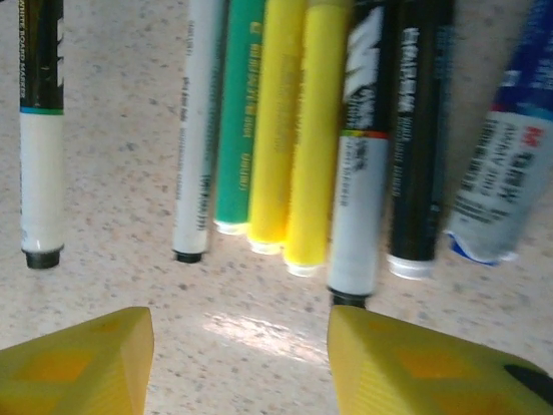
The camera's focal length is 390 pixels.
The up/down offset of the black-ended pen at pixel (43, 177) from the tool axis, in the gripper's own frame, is 0.6 cm up.
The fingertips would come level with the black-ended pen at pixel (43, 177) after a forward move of 6.8 cm.
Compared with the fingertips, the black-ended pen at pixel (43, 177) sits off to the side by 7.6 cm left.
